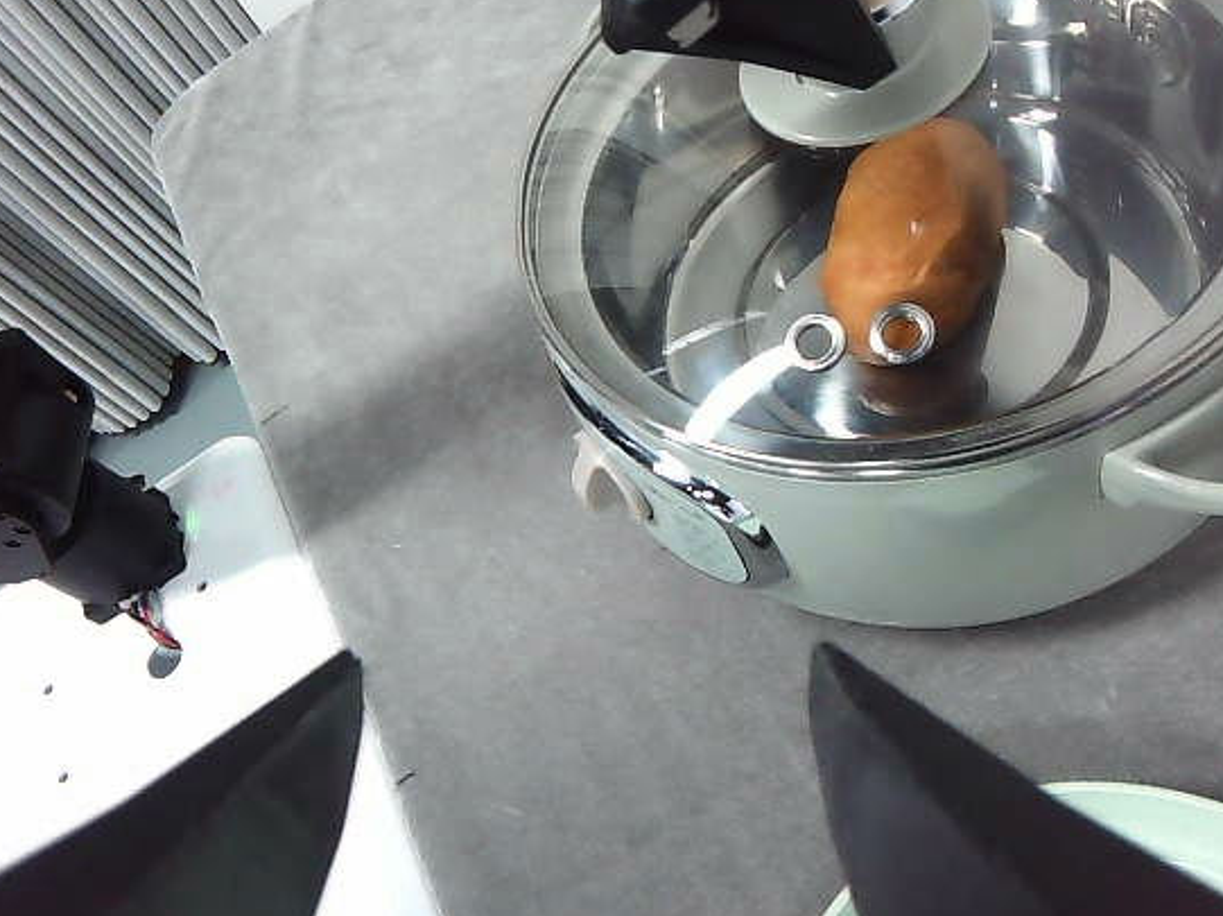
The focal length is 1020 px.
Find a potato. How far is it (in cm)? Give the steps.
Pixel: (916, 229)
Opposite edges: (830, 236), (1001, 246)
Span in the image = sqrt((1001 - 830)^2 + (246 - 236)^2) = 171 px
Actual span ≈ 5.9 cm
Distance from the camera = focal length * actual span / span in the image = 1020 * 5.9 / 171 = 35.2 cm
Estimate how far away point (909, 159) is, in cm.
34.9
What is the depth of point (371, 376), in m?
0.541
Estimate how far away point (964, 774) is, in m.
0.093
